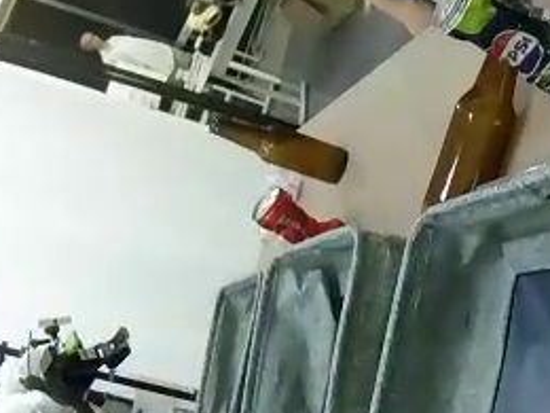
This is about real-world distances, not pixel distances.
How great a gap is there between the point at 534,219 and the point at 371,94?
56.6cm

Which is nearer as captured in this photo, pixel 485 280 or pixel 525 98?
pixel 485 280

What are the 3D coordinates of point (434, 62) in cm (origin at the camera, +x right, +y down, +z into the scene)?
(18.0, -16.6, 85.7)

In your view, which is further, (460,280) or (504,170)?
(504,170)

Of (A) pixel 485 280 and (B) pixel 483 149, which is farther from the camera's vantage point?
(B) pixel 483 149

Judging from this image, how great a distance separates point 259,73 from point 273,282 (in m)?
4.49

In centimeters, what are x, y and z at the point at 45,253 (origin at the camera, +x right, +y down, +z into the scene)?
(-67.3, 13.0, 218.2)

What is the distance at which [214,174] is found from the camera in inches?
96.45

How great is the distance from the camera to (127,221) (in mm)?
2299

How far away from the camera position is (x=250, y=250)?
240.7cm

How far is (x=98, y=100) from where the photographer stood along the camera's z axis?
2.41m

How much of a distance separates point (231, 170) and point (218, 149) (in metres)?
0.08

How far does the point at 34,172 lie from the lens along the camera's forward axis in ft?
7.39

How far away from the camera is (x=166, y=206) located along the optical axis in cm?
236.0

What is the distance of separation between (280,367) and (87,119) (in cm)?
167.4

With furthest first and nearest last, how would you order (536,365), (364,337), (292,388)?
(292,388), (364,337), (536,365)

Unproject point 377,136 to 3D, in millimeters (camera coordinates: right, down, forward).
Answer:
(129, -89, 968)

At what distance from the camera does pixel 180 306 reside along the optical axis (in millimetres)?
2270

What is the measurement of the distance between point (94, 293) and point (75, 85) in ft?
2.22

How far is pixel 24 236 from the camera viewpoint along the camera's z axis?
7.135 ft

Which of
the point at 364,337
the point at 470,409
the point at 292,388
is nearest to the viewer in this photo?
the point at 470,409

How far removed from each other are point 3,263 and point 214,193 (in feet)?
2.29

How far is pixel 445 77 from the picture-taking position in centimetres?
81.9
